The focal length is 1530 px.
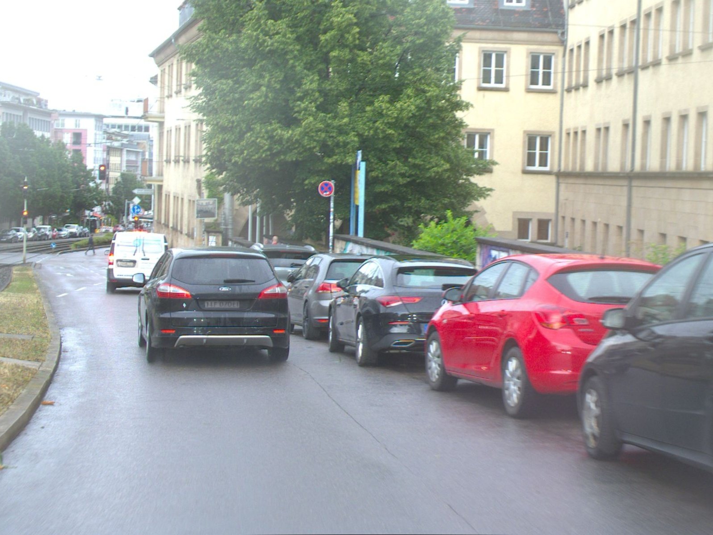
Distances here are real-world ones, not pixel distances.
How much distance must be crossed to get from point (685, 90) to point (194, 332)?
116 feet

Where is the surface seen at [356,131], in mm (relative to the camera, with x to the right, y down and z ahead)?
(12, -4048, 45691)

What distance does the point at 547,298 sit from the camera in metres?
13.6

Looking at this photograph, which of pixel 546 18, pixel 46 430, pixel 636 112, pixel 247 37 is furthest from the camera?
pixel 546 18

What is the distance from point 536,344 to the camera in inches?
524

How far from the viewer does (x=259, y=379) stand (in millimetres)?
17943

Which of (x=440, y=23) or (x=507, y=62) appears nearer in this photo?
(x=440, y=23)

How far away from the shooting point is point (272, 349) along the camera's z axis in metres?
18.5

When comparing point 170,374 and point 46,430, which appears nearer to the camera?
point 46,430

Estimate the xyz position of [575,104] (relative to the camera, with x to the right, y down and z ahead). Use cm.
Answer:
(1041, -772, 7259)

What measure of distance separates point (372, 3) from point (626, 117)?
56.5 feet

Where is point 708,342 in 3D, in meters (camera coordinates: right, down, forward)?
(1.86, 0.39, 8.07)

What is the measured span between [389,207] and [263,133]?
15.1ft

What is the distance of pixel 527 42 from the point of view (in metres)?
72.4

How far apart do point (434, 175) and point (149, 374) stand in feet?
97.4

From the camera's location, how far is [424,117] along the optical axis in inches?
1844

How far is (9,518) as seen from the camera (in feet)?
27.7

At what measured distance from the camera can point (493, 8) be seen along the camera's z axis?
72.9m

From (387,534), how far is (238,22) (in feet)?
143

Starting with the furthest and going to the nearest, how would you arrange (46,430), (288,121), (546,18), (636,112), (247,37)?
1. (546,18)
2. (636,112)
3. (247,37)
4. (288,121)
5. (46,430)

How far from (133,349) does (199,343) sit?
12.1 feet

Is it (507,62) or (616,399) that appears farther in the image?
(507,62)

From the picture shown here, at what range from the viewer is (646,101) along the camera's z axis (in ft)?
186
